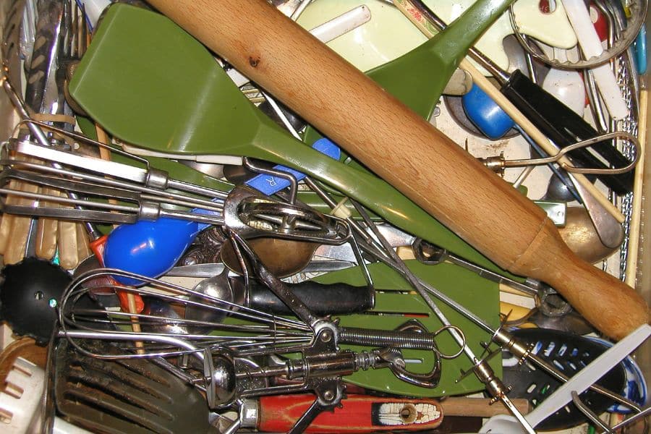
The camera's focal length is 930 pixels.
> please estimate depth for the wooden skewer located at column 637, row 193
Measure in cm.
69.0 centimeters
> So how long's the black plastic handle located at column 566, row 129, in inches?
4.7 inches
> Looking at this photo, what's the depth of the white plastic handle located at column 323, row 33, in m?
0.679 meters
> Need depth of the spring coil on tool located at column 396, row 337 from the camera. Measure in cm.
64.9 centimeters
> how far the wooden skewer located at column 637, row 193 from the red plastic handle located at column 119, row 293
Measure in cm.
38.7 centimeters
